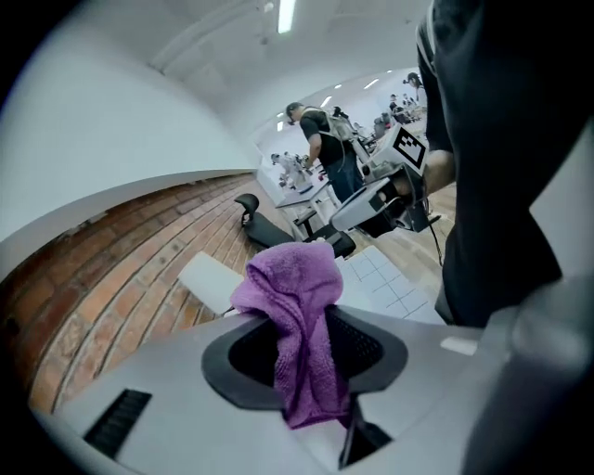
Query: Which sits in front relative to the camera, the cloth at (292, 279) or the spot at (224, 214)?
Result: The cloth at (292, 279)
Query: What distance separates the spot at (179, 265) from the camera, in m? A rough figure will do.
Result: 0.42 m
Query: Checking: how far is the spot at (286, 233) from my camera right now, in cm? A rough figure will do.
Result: 135 cm
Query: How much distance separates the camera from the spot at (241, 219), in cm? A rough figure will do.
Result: 102 cm
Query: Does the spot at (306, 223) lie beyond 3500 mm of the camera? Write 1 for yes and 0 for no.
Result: 0
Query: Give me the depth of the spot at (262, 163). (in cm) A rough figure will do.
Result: 253 cm
